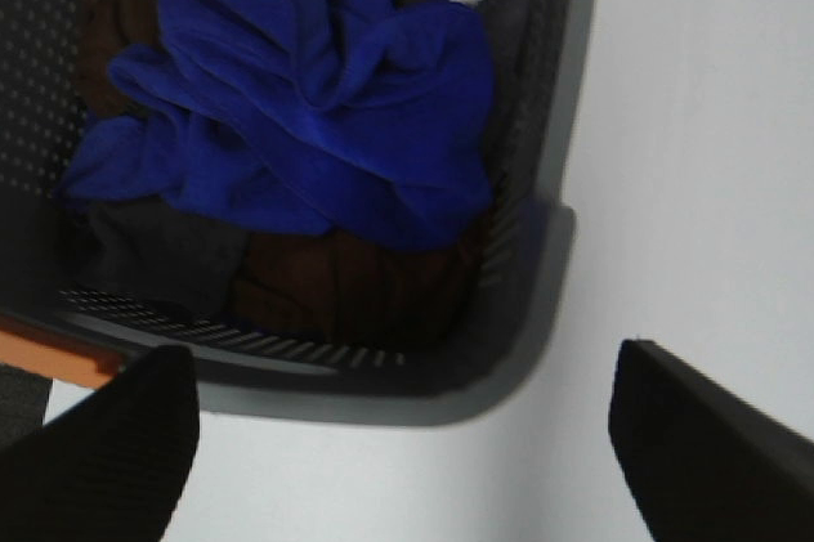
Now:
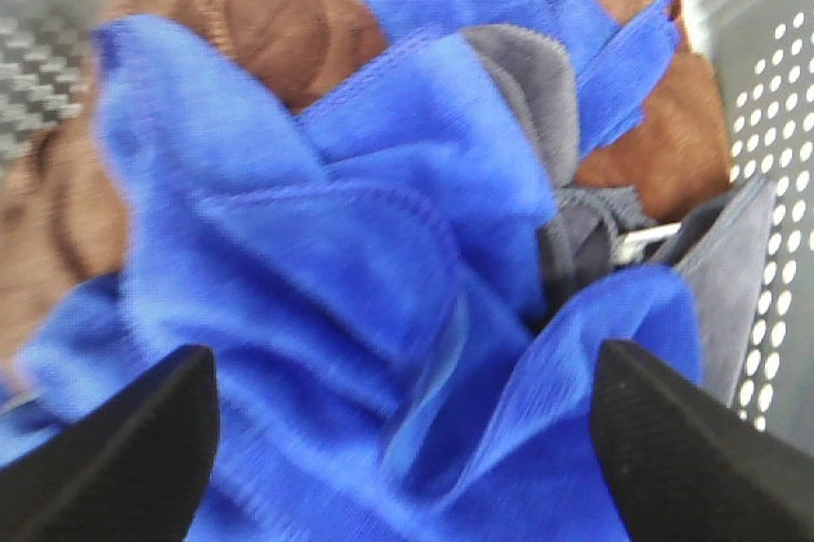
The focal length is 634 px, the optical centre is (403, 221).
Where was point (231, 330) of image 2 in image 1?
[213, 36]
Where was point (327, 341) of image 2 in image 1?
[264, 44]
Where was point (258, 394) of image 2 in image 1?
[228, 73]
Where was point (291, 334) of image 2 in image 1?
[244, 40]
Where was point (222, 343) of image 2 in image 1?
[206, 46]
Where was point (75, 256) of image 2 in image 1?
[125, 35]
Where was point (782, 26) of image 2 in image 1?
out of view
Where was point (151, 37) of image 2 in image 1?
out of view
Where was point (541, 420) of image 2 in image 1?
[374, 57]
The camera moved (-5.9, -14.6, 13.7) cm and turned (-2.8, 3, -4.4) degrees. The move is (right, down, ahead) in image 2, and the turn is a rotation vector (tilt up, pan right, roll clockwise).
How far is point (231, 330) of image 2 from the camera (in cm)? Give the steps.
Match in image 1: (213, 36)
Lens distortion: small
Corrected for the turn = (213, 36) rotated by (2.8, -3, 4.4) degrees = (189, -17)
Shift in y = -17 − 330 = -347 px
Pixels from centre = -17 − 221 = -238 px
Depth = (focal length × move down − pixels from centre × move ahead) ÷ shift = (634 × (-14.6) − (-238) × 13.7) ÷ (-347) = (-9256.4 − (-3260.6)) ÷ (-347) = -5995.8 ÷ (-347) = 17.3 cm
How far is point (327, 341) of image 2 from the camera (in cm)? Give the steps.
Match in image 1: (264, 44)
Lens distortion: small
Corrected for the turn = (264, 44) rotated by (2.8, -3, 4.4) degrees = (242, -4)
Shift in y = -4 − 341 = -345 px
Pixels from centre = -4 − 221 = -225 px
Depth = (focal length × move down − pixels from centre × move ahead) ÷ shift = (634 × (-14.6) − (-225) × 13.7) ÷ (-345) = (-9256.4 − (-3082.5)) ÷ (-345) = -6173.9 ÷ (-345) = 17.9 cm
